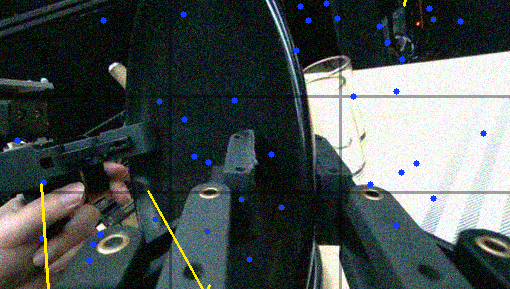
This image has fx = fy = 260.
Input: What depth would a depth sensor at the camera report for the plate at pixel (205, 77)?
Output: About 0.144 metres.
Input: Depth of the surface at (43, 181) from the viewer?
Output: About 0.176 metres.
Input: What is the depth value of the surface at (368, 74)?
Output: About 0.515 metres.
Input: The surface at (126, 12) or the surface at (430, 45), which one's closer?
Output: The surface at (126, 12).
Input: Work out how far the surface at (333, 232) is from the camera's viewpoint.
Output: About 0.076 metres.
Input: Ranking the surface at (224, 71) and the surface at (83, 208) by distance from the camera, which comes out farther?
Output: The surface at (83, 208).
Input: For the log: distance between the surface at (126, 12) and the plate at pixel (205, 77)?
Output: About 1.140 metres.
